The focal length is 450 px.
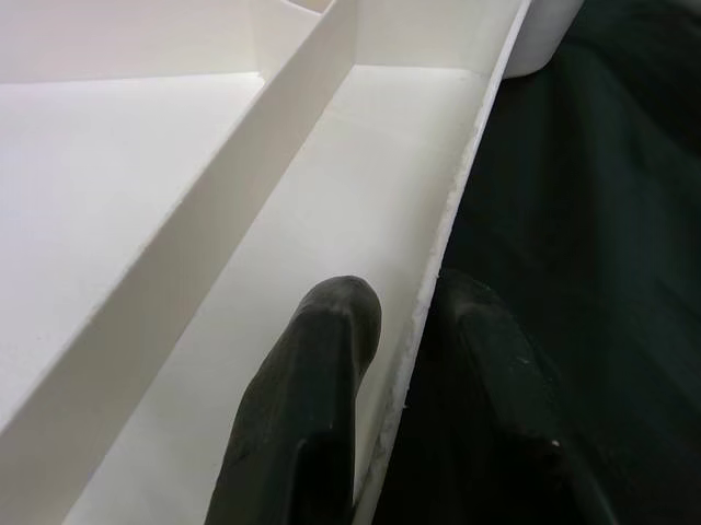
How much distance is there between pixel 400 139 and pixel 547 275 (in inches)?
3.48

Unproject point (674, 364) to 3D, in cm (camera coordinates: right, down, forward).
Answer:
(10.4, 3.3, 13.9)

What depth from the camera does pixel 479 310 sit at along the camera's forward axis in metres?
0.072

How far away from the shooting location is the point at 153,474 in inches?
4.68

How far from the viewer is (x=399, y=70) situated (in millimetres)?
229

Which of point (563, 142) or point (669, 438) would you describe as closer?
point (669, 438)

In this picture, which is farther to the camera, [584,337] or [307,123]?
[307,123]

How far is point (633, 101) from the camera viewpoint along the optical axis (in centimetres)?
21.9

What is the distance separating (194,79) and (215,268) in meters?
0.127

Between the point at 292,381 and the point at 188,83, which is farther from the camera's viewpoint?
the point at 188,83

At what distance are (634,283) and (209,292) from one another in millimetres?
153

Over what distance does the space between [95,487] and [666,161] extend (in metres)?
0.249

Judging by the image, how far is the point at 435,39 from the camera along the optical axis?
0.218 m

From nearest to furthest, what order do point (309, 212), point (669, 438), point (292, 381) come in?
1. point (292, 381)
2. point (669, 438)
3. point (309, 212)

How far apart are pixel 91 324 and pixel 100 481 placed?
0.049 metres

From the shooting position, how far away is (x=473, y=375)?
63mm

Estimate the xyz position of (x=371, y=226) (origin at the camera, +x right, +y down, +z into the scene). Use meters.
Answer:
(0.007, -0.013, 0.167)

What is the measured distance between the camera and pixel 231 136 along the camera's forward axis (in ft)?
0.470

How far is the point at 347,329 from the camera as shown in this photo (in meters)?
0.071

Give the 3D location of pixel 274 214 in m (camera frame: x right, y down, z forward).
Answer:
(-0.031, -0.018, 0.171)

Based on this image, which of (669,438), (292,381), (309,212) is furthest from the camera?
(309,212)

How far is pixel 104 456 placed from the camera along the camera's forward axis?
0.121 m

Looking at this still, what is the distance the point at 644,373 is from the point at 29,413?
170mm
